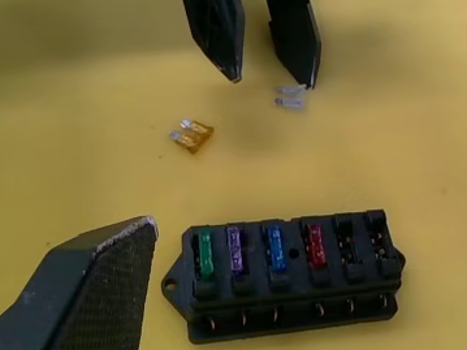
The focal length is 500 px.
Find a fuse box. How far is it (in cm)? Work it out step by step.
Position in the image: (246, 279)
Opposite edges: (163, 289), (403, 258)
Size in the image = sqrt((403 - 163)**2 + (289 - 258)**2) = 242 px
Physical size ~ 10.5 cm
Distance from the camera = focal length * physical size / size in the image = 500 * 10.5 / 242 = 21.7 cm
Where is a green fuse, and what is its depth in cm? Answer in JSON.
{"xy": [204, 240], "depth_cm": 20.9}
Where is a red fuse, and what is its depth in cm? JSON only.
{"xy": [318, 262], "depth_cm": 20.9}
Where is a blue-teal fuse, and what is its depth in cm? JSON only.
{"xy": [275, 233], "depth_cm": 21.4}
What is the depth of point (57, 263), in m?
0.07
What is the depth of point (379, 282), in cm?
21.1
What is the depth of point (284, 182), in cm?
25.6
